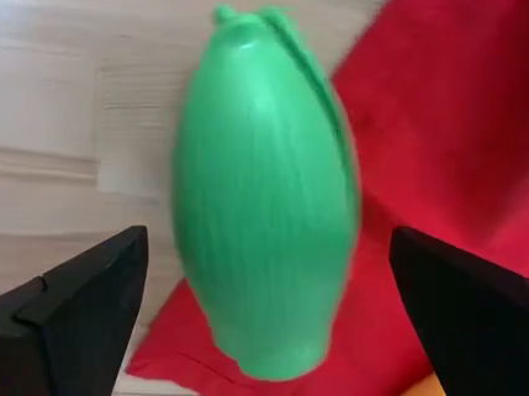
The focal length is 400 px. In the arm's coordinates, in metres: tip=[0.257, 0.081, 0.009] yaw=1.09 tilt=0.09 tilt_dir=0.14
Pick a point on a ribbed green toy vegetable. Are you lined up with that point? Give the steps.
Ribbed green toy vegetable: pixel (265, 181)
Where the gripper would land: (278, 247)
Error right in the picture ≈ -0.005 m
Error up in the picture ≈ 0.028 m
Picture right, in the arm's axes = (cos(yaw), sin(yaw)) = (cos(1.09), sin(1.09)) = (0.462, 0.887)
Picture up, in the arm's axes = (-sin(yaw), cos(yaw)) = (-0.887, 0.462)
Move = error right × picture right + error up × picture up = -0.005 × (0.462, 0.887) + 0.028 × (-0.887, 0.462) = (-0.027, 0.009) m
Target = tip + move = (0.257, 0.081) + (-0.027, 0.009) = (0.230, 0.090) m
Length of the move = √((-0.027)² + 0.009²) = 0.028 m
Lined up (within 0.02 m)? 0.028 ≥ 0.02, so no
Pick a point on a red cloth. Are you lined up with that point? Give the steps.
Red cloth: pixel (495, 154)
Where the gripper would land: (278, 247)
Error right in the picture ≈ 0.073 m
Error up in the picture ≈ 0.016 m
Picture right, in the arm's axes = (cos(yaw), sin(yaw)) = (cos(1.09), sin(1.09)) = (0.462, 0.887)
Picture up, in the arm's axes = (-sin(yaw), cos(yaw)) = (-0.887, 0.462)
Move = error right × picture right + error up × picture up = 0.073 × (0.462, 0.887) + 0.016 × (-0.887, 0.462) = (0.020, 0.072) m
Target = tip + move = (0.257, 0.081) + (0.020, 0.072) = (0.277, 0.153) m
Length of the move = √(0.020² + 0.072²) = 0.075 m
Lined up (within 0.02 m)? 0.075 ≥ 0.02, so no
